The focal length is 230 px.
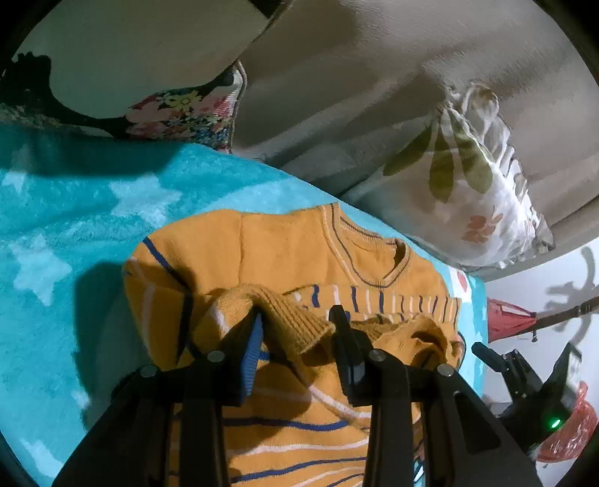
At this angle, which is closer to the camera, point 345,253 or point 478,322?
point 345,253

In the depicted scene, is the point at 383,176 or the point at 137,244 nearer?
the point at 137,244

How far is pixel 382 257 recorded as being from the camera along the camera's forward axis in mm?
257

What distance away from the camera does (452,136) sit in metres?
0.147

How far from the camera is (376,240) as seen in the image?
25.4cm

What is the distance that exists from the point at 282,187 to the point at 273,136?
0.229 ft

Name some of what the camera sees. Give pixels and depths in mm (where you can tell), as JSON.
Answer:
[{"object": "blue blanket", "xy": [75, 210]}, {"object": "sweater", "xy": [285, 255], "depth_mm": 174}, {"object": "white pillow", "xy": [483, 180], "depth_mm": 169}, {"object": "floral cloth", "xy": [184, 112], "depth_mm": 130}]

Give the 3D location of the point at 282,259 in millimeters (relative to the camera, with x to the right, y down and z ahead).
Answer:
(-11, 6, 172)

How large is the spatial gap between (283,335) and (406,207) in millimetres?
225

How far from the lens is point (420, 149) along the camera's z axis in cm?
17.8

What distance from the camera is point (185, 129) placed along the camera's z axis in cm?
15.1

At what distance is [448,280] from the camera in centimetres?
37.0

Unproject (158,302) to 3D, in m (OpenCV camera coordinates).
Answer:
(-0.076, 0.028, 0.108)

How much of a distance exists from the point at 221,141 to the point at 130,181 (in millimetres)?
100

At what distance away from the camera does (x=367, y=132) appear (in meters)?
0.210

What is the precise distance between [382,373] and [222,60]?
0.163m

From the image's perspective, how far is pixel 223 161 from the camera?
0.601ft

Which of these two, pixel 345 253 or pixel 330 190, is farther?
pixel 330 190
